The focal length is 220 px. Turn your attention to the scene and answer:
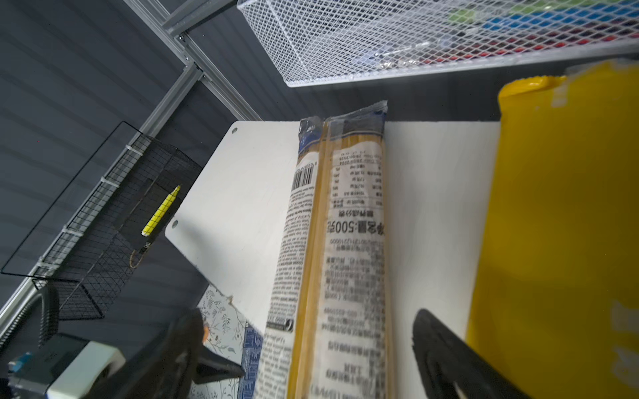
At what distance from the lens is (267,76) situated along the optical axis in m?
0.562

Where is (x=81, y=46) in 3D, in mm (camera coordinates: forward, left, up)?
(474, 481, 295)

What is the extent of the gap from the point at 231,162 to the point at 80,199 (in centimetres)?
46.1

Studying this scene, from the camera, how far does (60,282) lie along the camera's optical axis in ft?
1.645

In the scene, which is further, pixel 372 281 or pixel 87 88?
pixel 87 88

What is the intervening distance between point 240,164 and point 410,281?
24.5 centimetres

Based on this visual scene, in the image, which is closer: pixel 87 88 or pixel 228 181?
pixel 228 181

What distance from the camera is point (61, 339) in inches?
6.27

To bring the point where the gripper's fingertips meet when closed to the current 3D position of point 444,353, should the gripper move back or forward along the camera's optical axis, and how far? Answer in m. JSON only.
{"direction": "back", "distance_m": 0.018}

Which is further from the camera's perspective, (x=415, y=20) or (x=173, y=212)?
(x=173, y=212)

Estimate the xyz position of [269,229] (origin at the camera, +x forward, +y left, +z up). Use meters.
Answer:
(0.221, 0.039, -0.032)

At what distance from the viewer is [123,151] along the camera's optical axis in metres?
0.546

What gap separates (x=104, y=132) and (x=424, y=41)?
0.668 meters

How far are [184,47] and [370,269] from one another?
0.706m

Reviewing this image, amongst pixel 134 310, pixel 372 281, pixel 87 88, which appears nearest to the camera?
pixel 372 281

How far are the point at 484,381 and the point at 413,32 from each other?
24.6 centimetres

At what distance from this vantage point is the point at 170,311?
73.1cm

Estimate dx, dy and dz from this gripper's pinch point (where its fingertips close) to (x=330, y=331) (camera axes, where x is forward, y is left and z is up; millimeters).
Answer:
(29, -13, -21)

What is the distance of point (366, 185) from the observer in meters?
0.157

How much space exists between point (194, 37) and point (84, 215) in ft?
1.581

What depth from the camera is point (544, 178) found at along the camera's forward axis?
10.0 cm

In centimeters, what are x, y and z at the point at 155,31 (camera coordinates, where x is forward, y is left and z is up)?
(55.6, 37.8, 38.0)

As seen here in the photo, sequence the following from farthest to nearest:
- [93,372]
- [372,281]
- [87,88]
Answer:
[87,88]
[93,372]
[372,281]

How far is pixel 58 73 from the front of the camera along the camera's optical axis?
0.457 metres

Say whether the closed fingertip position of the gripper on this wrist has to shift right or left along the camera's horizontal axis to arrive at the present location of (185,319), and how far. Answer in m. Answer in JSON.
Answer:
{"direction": "left", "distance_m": 0.045}

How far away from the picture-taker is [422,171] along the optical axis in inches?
6.51

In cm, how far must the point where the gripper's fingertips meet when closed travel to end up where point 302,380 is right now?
4.9
